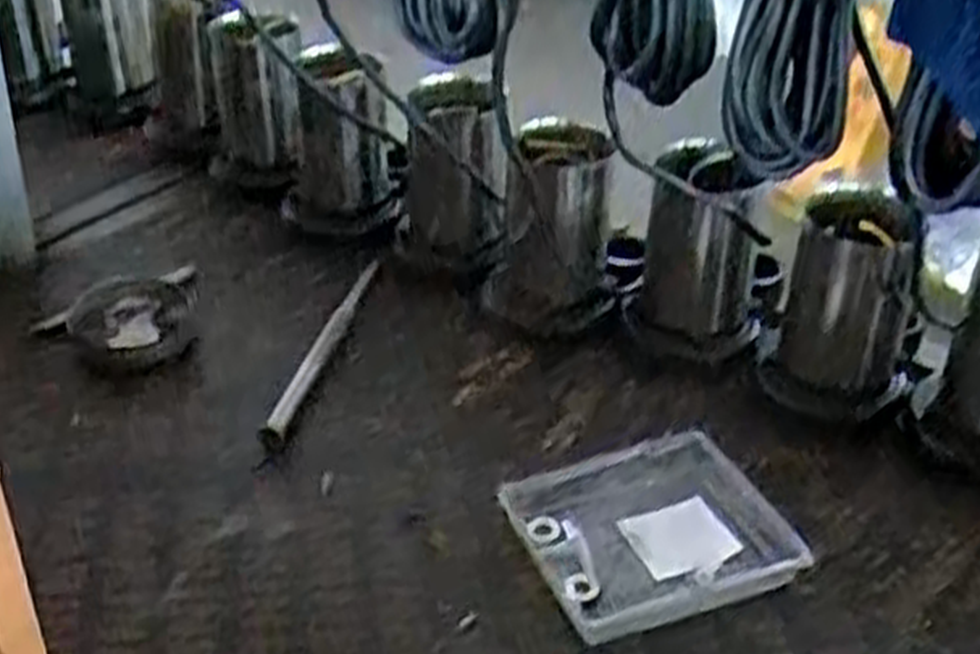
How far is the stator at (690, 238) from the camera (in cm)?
101.4
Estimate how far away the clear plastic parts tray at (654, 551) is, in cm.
85.8
